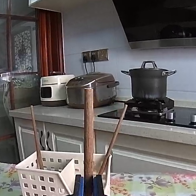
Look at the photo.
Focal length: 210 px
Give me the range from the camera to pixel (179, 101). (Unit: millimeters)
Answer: roughly 1244 millimeters
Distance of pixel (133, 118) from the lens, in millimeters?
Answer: roughly 924 millimeters
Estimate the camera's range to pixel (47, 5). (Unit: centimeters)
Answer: roughly 157.6 centimeters
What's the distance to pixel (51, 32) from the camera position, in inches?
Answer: roughly 72.3 inches
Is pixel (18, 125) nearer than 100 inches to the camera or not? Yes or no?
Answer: yes
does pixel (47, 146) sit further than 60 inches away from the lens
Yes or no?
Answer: no
